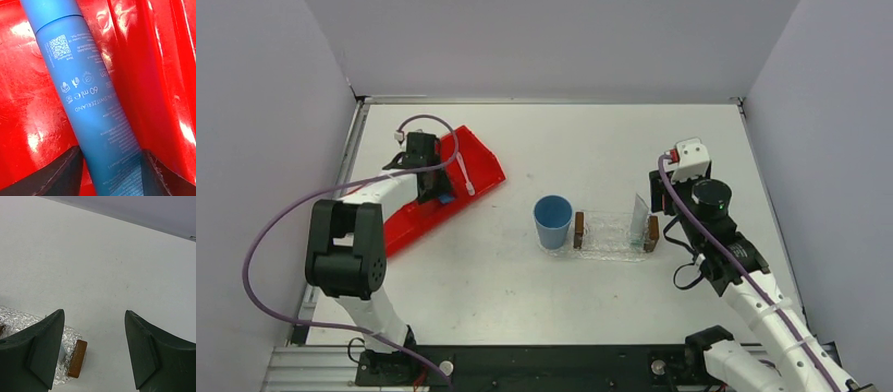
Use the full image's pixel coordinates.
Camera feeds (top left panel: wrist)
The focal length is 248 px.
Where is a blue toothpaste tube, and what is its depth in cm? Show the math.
Location: (92, 110)
Endpoints: (68, 117), (117, 98)
Apparent span = sqrt((117 - 68)^2 + (117 - 98)^2) = 53 px
Actual span: about 2.8 cm
Distance from the camera = focal length * actual span / apparent span = 248 * 2.8 / 53 = 13.1 cm
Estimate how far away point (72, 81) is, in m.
0.125
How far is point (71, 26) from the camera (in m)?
0.123
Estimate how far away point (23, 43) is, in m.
0.150
